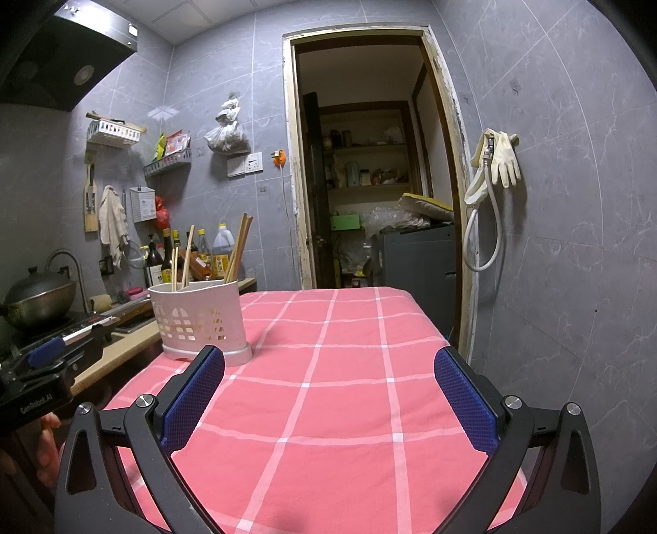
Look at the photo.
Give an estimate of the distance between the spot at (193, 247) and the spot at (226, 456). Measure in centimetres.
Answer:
109.3 centimetres
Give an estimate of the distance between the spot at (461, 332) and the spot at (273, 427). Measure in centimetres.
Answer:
109.9 centimetres
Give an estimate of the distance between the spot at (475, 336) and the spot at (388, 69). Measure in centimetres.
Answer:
209.3 centimetres
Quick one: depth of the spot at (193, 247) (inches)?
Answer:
42.6 inches
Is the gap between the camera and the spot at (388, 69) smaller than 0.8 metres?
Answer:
no
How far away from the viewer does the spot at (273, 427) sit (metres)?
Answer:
0.224 metres
